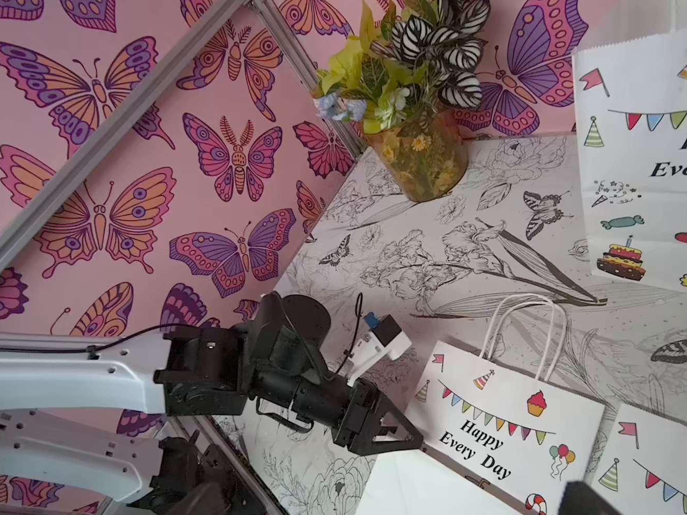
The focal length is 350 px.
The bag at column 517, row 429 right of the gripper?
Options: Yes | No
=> Yes
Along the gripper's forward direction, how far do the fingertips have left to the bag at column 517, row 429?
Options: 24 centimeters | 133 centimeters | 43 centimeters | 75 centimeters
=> 24 centimeters
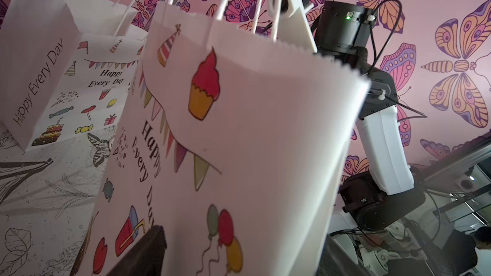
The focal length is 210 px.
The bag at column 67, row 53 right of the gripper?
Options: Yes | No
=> No
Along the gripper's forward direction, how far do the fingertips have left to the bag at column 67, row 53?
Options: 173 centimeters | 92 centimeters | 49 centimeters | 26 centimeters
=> 26 centimeters
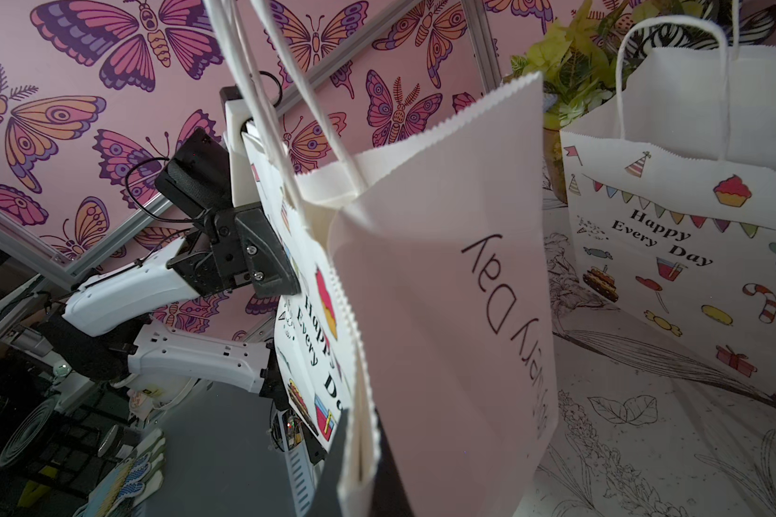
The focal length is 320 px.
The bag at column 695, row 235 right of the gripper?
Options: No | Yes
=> Yes
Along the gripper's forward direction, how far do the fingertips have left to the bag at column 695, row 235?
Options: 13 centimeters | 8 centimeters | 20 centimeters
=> 20 centimeters
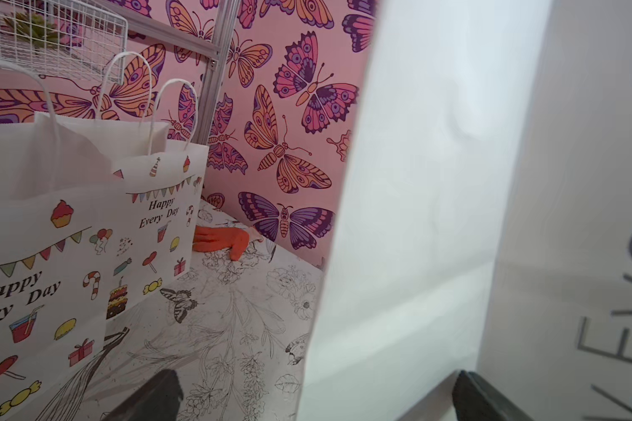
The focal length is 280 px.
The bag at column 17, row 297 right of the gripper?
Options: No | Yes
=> No
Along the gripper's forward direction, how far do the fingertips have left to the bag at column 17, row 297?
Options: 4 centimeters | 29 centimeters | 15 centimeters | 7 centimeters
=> 15 centimeters
